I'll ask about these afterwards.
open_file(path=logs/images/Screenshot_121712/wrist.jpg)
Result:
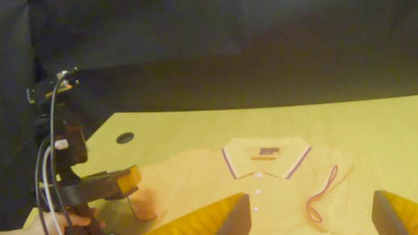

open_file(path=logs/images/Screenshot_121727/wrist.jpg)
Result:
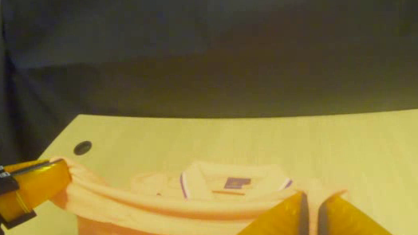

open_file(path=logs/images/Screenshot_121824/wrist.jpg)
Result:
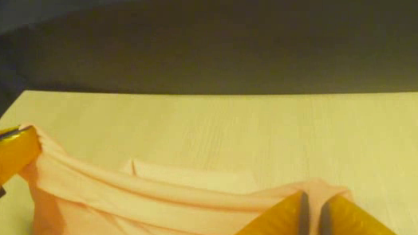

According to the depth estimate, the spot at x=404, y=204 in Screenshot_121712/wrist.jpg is 9.9 cm from the camera.
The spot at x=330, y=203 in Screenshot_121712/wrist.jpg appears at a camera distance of 33.9 cm.
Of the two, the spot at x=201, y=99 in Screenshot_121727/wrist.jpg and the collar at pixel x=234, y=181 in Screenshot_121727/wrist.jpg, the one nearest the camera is the collar at pixel x=234, y=181 in Screenshot_121727/wrist.jpg.
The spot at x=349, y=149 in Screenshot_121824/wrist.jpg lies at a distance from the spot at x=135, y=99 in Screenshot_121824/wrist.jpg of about 34.1 cm.
